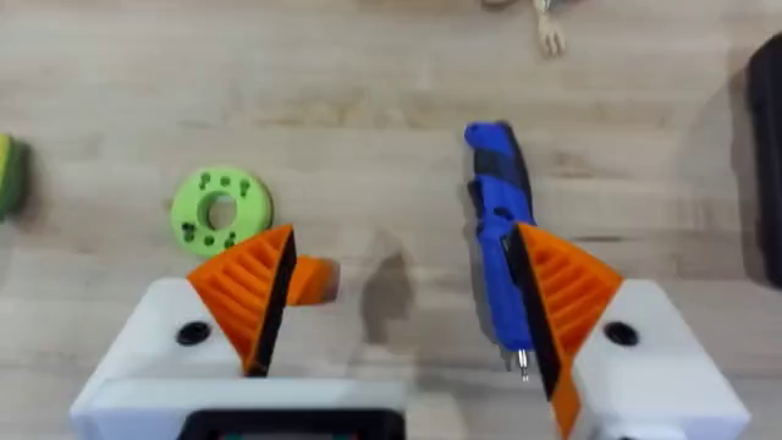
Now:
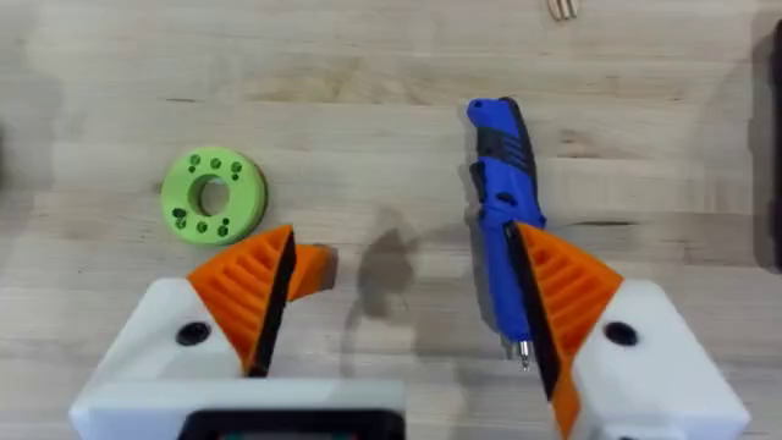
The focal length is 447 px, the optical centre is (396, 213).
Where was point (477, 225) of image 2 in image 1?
[475, 240]
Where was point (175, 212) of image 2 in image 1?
[184, 226]
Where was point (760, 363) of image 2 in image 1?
[760, 379]
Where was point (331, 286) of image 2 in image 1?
[333, 298]
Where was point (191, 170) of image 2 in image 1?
[201, 187]
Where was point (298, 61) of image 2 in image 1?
[307, 89]
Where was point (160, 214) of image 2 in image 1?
[169, 229]
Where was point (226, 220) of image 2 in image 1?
[233, 234]
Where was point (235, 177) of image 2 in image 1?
[243, 194]
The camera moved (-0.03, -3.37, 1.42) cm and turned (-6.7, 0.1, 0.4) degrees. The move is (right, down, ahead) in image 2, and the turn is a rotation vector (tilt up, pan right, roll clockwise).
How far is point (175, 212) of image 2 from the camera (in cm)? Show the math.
Same point in image 1: (184, 226)
Lens distortion: small
With the camera's turn undone = (184, 226) rotated by (6.7, -0.1, -0.4) degrees = (182, 175)
Parallax in y = 175 − 212 = -37 px
Pixels from centre = 175 − 213 = -38 px
Depth = (focal length × move down − pixels from centre × move ahead) ÷ parallax = (447 × (-3.37) − (-38) × 1.42) ÷ (-37) = (-1506.39 − (-53.96)) ÷ (-37) = -1452.43 ÷ (-37) = 39.3 cm
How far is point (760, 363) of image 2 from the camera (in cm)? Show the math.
Same point in image 1: (760, 379)
Lens distortion: small
With the camera's turn undone = (760, 379) rotated by (6.7, -0.1, -0.4) degrees = (747, 319)
Parallax in y = 319 − 363 = -44 px
Pixels from centre = 319 − 213 = 106 px
Depth = (focal length × move down − pixels from centre × move ahead) ÷ parallax = (447 × (-3.37) − 106 × 1.42) ÷ (-44) = (-1506.39 − 150.52) ÷ (-44) = -1656.91 ÷ (-44) = 37.7 cm
